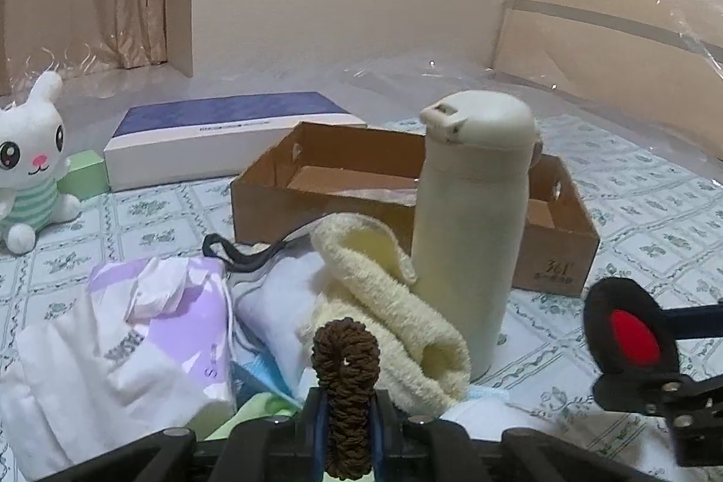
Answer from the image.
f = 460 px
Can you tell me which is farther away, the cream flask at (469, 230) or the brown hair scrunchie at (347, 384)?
the cream flask
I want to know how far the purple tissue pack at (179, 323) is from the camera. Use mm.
234 mm
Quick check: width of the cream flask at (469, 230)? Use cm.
6.4 cm
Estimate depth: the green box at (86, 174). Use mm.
507 mm
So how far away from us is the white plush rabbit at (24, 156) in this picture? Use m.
0.372 m
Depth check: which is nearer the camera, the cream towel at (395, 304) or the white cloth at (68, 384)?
the white cloth
